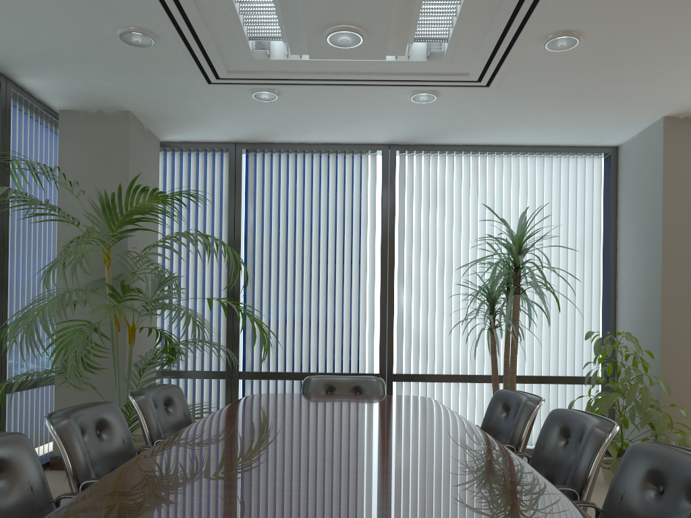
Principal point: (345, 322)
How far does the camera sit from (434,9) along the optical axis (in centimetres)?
344

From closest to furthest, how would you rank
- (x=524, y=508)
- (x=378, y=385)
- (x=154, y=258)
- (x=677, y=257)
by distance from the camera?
(x=524, y=508), (x=378, y=385), (x=677, y=257), (x=154, y=258)

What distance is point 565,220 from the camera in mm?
5936

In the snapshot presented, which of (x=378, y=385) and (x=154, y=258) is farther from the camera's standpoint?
(x=154, y=258)

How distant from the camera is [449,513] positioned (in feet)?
5.26

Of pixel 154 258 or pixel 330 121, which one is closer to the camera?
pixel 330 121

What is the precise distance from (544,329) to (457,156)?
1.94 metres

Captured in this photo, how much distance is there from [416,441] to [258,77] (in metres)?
2.99

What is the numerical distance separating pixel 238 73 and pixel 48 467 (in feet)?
11.7

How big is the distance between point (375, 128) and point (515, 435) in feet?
10.6

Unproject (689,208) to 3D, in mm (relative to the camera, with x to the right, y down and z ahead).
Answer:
(2879, -951, 4982)

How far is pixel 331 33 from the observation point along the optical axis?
3.22 meters

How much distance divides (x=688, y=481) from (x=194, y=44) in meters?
3.60

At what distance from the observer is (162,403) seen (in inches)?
143

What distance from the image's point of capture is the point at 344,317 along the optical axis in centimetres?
598

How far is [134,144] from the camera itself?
5148mm

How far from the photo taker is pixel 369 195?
601 cm

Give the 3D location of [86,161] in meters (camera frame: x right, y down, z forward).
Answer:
(-2.19, -1.36, 5.03)

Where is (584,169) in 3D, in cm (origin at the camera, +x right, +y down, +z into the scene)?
(238, -152, 593)

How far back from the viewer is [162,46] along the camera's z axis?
3.85 metres

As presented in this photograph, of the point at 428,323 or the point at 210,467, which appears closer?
the point at 210,467

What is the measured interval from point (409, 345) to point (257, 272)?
1.69m

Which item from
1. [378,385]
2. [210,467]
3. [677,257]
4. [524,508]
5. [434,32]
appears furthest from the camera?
[677,257]
